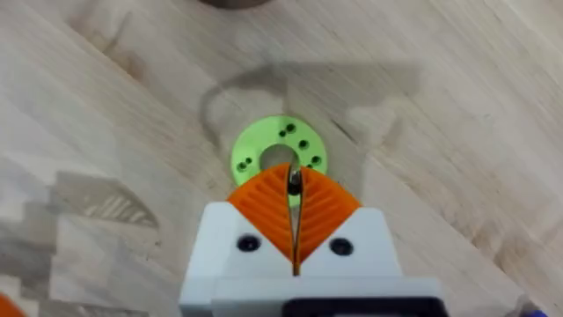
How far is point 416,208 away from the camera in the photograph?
34.0 cm

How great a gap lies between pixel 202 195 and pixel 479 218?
0.969 ft

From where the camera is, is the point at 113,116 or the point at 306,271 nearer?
the point at 306,271

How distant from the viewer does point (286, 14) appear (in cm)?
29.2

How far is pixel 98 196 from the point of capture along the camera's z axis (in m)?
0.320

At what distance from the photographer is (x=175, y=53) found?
0.294 meters

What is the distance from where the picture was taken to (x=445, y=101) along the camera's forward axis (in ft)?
1.040

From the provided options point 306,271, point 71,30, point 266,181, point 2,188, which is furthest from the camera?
point 2,188

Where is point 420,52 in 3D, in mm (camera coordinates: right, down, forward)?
(128, -97, 306)

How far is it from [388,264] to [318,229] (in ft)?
0.114

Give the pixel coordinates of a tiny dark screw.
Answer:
[295,180]

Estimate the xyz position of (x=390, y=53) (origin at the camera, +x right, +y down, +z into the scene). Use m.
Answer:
(0.099, -0.095, 0.304)

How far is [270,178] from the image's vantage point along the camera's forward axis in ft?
0.589

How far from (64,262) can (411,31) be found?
0.416m

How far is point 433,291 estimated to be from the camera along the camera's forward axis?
107 mm

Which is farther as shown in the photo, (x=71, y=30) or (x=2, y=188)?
(x=2, y=188)

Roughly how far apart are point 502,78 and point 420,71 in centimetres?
8.3

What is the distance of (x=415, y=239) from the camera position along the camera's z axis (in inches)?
13.70
